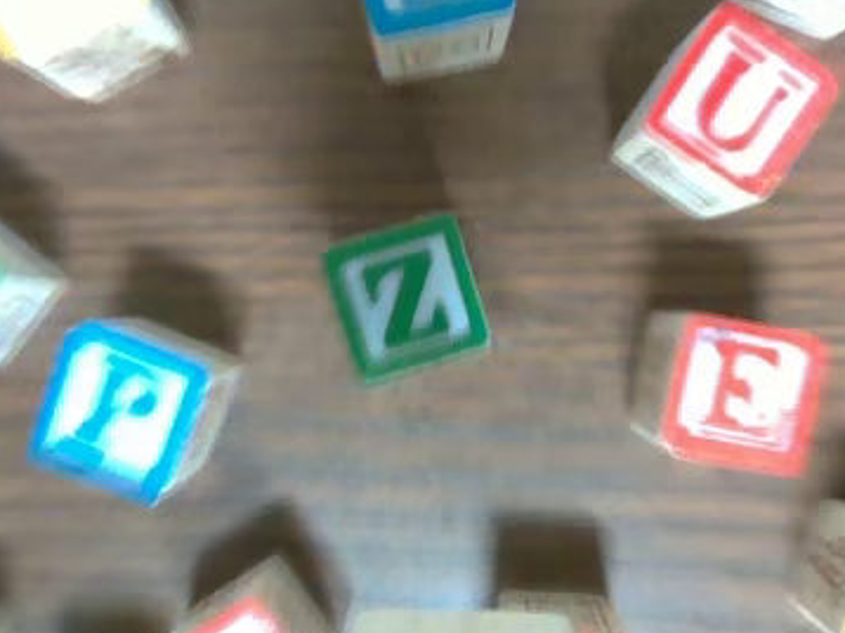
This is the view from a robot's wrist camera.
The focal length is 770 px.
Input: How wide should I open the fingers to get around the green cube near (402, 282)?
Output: 0.029 m
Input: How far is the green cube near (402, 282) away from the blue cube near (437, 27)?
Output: 0.052 m
